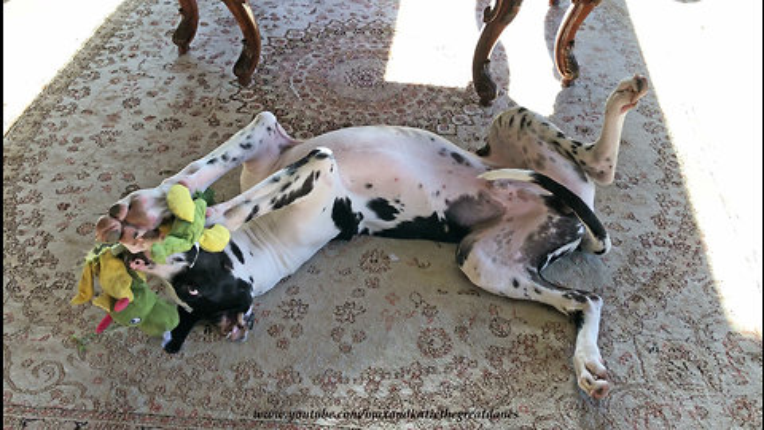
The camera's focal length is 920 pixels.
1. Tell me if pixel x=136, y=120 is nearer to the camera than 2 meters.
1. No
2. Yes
1
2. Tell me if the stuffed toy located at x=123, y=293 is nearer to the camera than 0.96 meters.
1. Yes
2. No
2
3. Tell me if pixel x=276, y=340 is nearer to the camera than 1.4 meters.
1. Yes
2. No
2
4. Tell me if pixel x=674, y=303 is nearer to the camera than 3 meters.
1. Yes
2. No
1
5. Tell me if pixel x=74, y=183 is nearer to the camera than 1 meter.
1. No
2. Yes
1
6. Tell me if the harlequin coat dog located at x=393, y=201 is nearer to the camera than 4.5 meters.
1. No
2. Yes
2
